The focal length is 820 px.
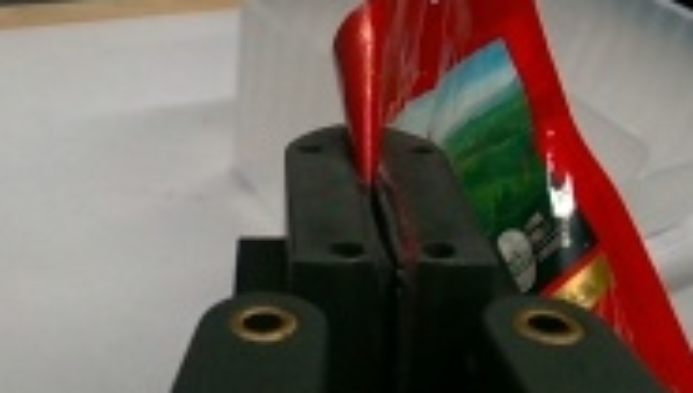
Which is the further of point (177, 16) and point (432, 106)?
point (177, 16)

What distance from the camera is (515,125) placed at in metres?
0.14

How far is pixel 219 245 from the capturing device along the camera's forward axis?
336mm

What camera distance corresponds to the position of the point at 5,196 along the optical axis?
0.33 meters

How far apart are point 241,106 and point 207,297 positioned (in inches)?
3.50

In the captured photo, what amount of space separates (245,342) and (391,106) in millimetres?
71

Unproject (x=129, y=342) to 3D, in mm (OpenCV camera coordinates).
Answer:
(-77, 51, 284)

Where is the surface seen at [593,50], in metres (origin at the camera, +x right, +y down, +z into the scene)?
(0.136, -0.082, 0.462)

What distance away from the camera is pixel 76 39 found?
45.7 centimetres

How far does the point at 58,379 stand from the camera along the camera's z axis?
26.4cm

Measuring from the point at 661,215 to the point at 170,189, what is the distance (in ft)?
0.76

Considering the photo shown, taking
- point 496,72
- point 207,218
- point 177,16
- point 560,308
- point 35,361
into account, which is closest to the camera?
point 560,308

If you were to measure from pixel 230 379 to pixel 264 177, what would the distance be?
0.958ft

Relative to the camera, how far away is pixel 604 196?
14.8 cm

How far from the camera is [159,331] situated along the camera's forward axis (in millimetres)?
291

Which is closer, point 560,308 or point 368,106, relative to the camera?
point 560,308

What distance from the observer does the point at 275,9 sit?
362mm

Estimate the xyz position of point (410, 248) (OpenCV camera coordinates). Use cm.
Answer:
(0.6, 0.5, 8.4)

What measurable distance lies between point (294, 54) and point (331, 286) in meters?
0.23

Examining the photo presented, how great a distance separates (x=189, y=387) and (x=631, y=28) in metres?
0.43

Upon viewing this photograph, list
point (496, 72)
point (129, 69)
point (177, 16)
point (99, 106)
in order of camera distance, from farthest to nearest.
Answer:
point (177, 16), point (129, 69), point (99, 106), point (496, 72)

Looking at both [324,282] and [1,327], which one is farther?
[1,327]

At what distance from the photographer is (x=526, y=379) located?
0.220ft
